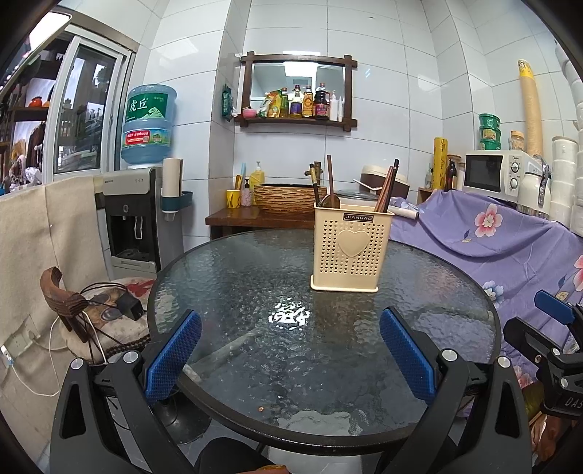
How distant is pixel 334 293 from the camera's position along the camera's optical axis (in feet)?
1.344

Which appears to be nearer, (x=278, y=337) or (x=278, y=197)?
(x=278, y=337)

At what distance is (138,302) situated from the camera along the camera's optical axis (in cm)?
42.7

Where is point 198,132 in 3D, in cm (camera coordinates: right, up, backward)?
(-46.6, 56.2, -94.8)

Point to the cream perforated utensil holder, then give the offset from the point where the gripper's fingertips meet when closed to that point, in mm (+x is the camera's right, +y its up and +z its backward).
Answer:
[352, 252], offset (108, 22, -257)

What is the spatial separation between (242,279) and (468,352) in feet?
1.434

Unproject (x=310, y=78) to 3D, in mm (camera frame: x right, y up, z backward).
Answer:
(126, 1104, -1187)

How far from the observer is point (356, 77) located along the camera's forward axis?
1.153 metres

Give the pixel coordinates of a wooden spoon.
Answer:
(330,190)

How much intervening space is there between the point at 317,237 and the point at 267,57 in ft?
4.734

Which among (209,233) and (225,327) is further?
(209,233)

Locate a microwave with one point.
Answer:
[496, 175]

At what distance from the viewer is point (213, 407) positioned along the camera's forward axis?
0.168 m

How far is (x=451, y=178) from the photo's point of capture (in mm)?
1026

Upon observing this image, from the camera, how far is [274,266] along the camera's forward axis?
0.521 metres

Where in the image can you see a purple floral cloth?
[492,241]

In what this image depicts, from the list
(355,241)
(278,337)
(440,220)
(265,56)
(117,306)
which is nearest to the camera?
(278,337)

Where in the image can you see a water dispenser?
(139,215)

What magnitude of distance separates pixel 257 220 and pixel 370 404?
3.003ft

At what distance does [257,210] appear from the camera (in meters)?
1.193

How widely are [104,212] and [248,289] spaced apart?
3.056ft

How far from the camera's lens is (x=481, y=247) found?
2.195ft

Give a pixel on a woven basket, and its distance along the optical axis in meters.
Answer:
(288,199), 1.014 meters
